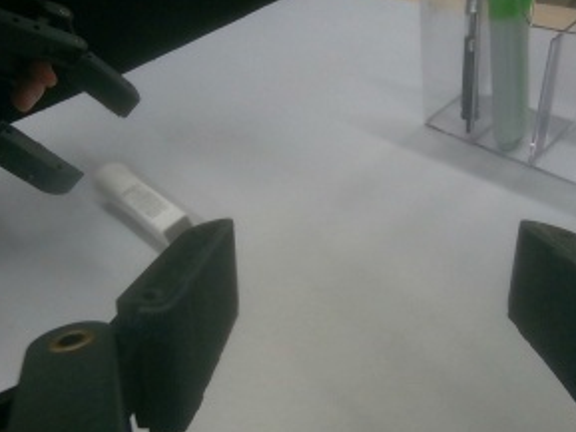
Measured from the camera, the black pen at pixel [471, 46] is 23.7 centimeters away.
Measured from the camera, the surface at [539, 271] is 8.4 centimeters away.
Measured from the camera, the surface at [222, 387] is 20.2 centimeters away.
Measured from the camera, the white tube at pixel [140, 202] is 28.1 centimeters away.
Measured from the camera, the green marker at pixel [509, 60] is 22.2 centimeters away.
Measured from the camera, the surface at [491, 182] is 25.2 centimeters away.
